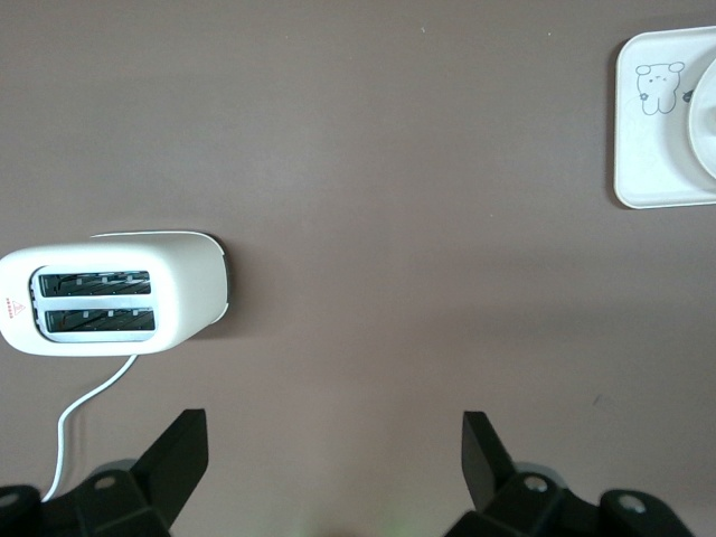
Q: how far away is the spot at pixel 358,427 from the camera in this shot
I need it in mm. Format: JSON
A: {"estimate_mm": 659}
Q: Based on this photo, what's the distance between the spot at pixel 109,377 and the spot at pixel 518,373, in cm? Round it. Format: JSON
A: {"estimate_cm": 62}
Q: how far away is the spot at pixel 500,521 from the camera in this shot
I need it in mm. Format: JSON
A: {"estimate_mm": 87}
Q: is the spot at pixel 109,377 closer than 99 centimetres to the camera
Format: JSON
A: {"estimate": true}
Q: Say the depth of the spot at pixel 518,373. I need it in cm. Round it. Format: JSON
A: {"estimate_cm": 63}
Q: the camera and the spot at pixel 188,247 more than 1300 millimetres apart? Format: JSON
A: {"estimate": false}
